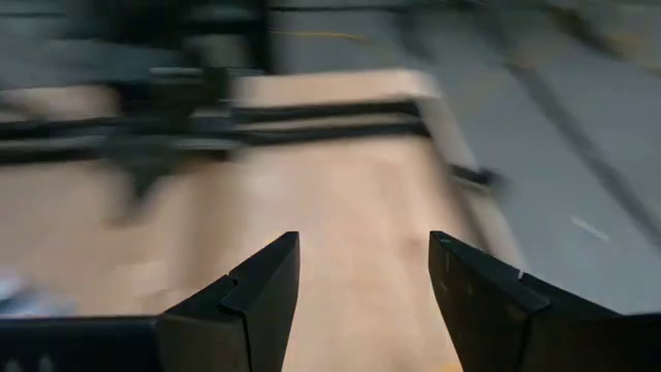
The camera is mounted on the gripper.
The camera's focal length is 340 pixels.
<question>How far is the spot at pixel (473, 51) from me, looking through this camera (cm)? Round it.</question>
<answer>228 cm.</answer>
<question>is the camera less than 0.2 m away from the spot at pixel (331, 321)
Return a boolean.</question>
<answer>False</answer>
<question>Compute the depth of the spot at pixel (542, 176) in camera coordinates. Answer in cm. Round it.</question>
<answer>The depth is 161 cm.</answer>
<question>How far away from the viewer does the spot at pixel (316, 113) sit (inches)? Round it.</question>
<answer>Roughly 22 in from the viewpoint.</answer>
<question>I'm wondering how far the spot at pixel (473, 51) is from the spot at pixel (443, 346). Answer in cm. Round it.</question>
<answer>Straight line: 236 cm.</answer>
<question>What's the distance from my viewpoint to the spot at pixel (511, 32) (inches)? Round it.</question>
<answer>Roughly 97 in.</answer>
